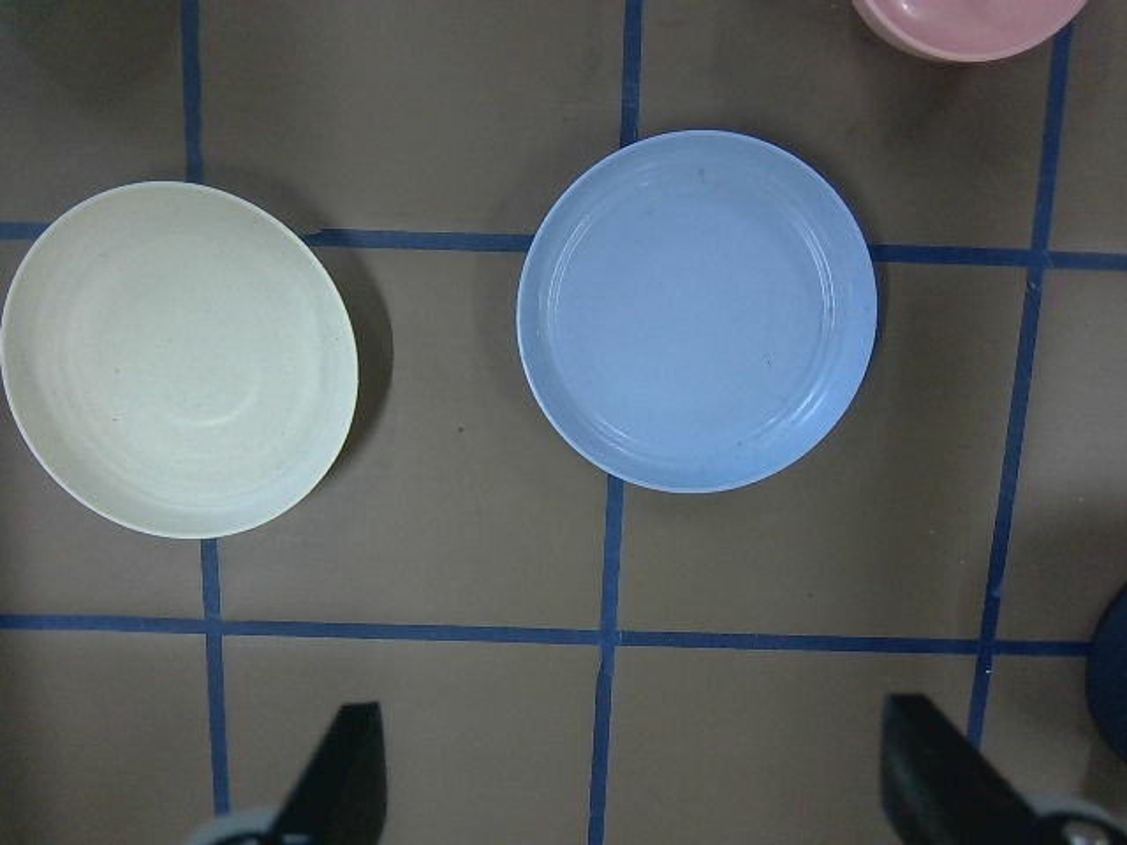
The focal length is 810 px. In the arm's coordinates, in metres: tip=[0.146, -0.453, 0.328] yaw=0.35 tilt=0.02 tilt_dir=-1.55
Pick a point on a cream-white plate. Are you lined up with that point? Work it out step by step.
Cream-white plate: pixel (178, 344)
Spot straight below the gripper: (593, 462)
Gap right in the image: about -0.241 m
Gap up in the image: about 0.071 m
Image right, in the arm's axes = (cos(yaw), sin(yaw)) = (cos(0.35), sin(0.35)) = (0.939, 0.343)
Image up, in the arm's axes = (-sin(yaw), cos(yaw)) = (-0.343, 0.939)
Move = gap right * image right + gap up * image up = -0.241 * (0.939, 0.343) + 0.071 * (-0.343, 0.939) = (-0.251, -0.016) m
Target = tip + move = (0.146, -0.453) + (-0.251, -0.016) = (-0.105, -0.469) m
Length of the move = sqrt((-0.251)^2 + (-0.016)^2) = 0.252 m
Lined up (within 0.02 m)? 0.252 >= 0.02, so no
